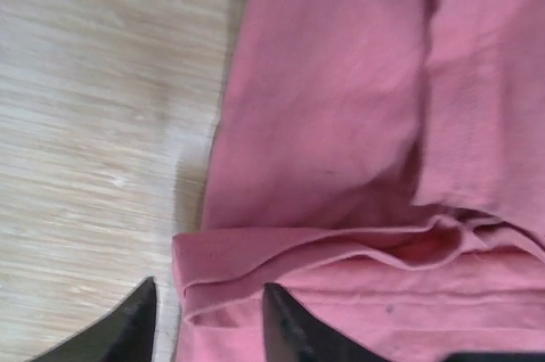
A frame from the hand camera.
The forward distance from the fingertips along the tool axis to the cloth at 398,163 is 6 cm.
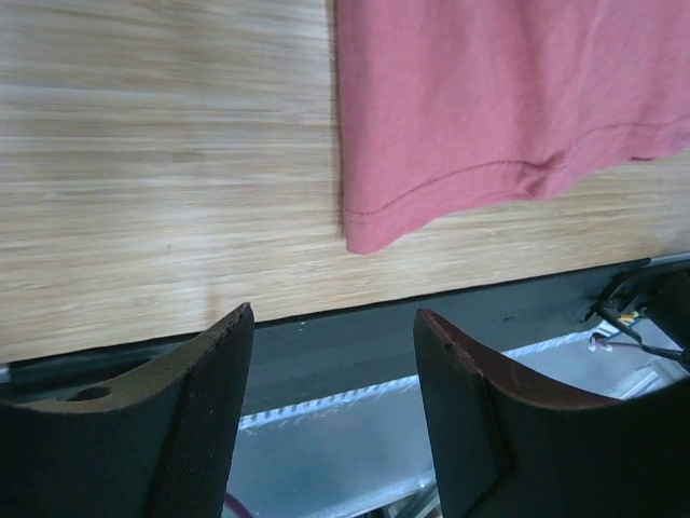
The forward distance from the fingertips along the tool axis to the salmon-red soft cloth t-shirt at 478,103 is 10 cm.
